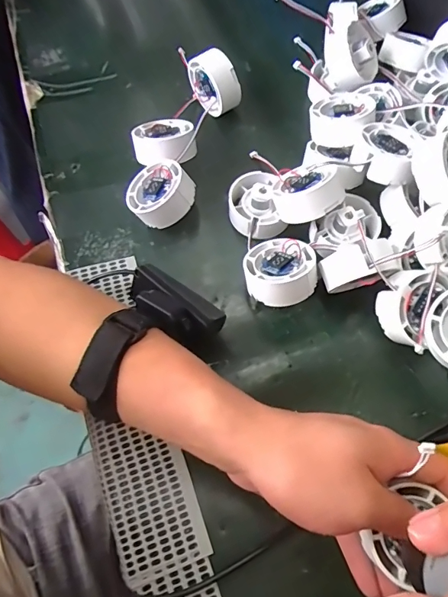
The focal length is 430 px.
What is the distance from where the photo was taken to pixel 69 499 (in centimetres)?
45.9

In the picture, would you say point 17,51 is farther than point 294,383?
Yes

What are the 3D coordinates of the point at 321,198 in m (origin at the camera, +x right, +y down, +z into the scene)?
(0.072, -0.074, 0.308)

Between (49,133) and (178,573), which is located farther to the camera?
(49,133)

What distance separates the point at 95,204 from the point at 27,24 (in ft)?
1.003

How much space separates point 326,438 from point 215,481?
4.19 inches

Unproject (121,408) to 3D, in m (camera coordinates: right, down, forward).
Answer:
(-0.060, 0.064, 0.254)

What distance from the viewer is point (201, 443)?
9.29 inches

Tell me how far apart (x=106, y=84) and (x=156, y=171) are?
0.169 metres

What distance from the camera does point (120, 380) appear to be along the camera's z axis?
0.813 ft

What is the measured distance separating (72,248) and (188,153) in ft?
0.420

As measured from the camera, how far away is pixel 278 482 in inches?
8.43

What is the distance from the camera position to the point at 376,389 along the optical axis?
30.8 cm

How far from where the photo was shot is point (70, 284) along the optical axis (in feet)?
0.943

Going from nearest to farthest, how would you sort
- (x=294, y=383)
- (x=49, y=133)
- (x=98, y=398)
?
(x=98, y=398)
(x=294, y=383)
(x=49, y=133)

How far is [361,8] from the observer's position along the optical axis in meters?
0.436

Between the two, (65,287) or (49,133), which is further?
(49,133)

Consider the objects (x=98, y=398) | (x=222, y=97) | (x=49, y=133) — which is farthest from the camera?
(x=49, y=133)

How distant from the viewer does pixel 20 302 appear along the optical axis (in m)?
0.273

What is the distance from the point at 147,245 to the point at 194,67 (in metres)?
0.177

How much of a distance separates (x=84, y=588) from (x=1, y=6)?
632 millimetres

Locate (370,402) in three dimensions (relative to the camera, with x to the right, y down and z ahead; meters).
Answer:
(0.105, 0.074, 0.305)

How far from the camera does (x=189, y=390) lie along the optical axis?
9.29 inches
